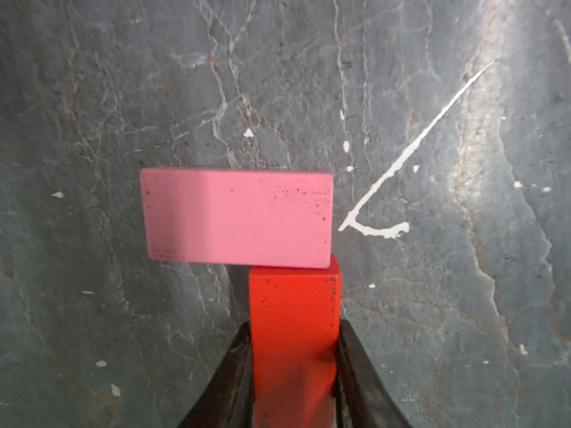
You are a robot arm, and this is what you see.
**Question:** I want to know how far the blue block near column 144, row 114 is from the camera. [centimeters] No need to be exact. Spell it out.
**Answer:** not visible

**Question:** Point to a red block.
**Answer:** column 293, row 296

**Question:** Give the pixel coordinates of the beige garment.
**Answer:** no beige garment in this image

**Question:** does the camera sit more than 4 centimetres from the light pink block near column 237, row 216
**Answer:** yep

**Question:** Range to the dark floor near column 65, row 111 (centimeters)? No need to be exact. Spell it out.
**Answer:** nine centimetres

